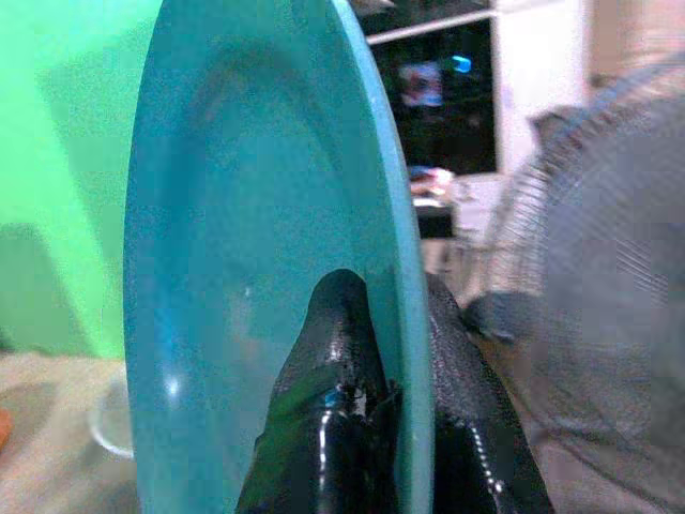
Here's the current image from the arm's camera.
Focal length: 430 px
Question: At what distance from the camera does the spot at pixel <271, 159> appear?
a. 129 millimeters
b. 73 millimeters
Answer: a

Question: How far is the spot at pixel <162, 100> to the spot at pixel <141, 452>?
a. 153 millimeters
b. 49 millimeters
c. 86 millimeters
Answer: a

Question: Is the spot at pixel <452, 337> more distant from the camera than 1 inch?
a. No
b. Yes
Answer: b

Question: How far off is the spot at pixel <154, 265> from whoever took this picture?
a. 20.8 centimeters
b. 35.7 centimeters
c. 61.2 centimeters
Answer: a

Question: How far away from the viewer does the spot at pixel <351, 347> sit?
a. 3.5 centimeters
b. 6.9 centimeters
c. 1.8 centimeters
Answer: b

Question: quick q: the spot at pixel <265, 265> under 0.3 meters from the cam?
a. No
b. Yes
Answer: b

